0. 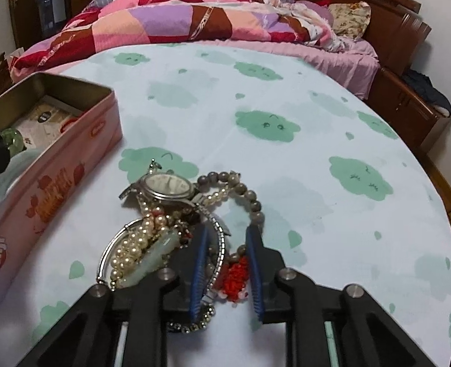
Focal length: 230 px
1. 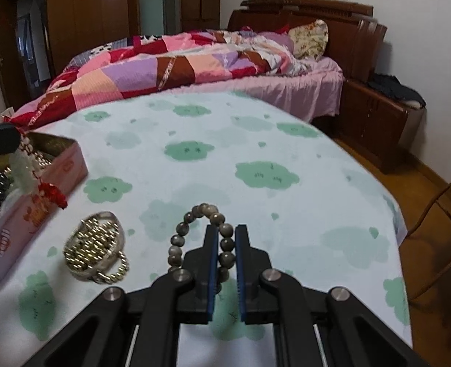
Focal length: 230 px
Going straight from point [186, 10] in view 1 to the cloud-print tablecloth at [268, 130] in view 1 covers 3372 millimeters.
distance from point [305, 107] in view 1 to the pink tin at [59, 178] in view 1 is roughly 1315 millimeters
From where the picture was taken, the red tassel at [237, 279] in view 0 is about 121 millimeters away.
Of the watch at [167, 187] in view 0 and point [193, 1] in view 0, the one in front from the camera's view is the watch at [167, 187] in view 0.
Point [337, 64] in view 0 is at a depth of 981 millimeters.
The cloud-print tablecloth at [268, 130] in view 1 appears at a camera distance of 323 millimeters.
